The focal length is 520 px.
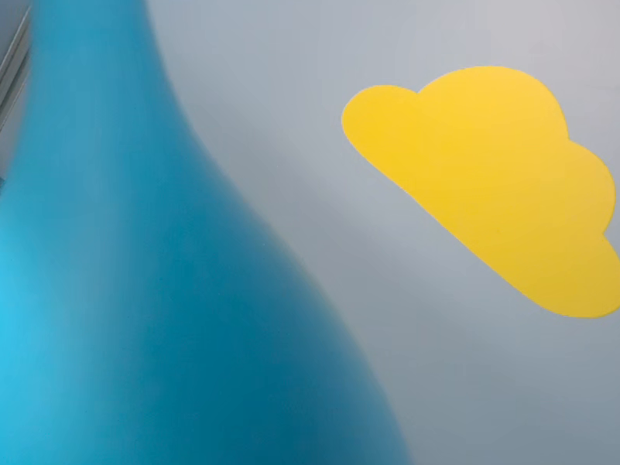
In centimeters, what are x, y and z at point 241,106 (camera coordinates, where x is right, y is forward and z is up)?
(-8.0, 59.6, 13.6)

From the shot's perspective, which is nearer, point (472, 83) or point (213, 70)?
point (472, 83)

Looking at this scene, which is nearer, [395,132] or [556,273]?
[556,273]

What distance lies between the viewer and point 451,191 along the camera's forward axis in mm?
518

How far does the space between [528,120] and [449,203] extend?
86 mm

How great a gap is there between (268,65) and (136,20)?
54.0 centimetres

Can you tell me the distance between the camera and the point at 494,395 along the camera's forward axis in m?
0.511

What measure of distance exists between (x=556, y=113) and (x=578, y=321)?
15.3 centimetres

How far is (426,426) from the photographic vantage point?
0.533 metres

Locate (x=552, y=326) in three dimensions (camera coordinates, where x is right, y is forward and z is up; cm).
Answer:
(17.7, 49.5, -6.6)

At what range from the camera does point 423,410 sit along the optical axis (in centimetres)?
53.2

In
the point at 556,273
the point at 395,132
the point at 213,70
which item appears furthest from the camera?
the point at 213,70

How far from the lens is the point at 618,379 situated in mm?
481

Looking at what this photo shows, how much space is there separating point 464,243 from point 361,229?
8.7 centimetres

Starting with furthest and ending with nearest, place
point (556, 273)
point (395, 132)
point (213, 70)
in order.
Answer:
point (213, 70), point (395, 132), point (556, 273)

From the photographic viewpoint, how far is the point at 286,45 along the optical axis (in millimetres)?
572

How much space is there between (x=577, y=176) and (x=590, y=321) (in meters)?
0.104

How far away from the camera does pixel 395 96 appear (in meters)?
0.532

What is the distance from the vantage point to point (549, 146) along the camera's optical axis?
490 millimetres

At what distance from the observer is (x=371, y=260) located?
54.5cm

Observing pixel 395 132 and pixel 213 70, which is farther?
pixel 213 70

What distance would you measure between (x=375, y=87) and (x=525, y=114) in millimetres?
125

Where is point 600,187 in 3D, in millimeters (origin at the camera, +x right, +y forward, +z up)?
(207, 479, 35)
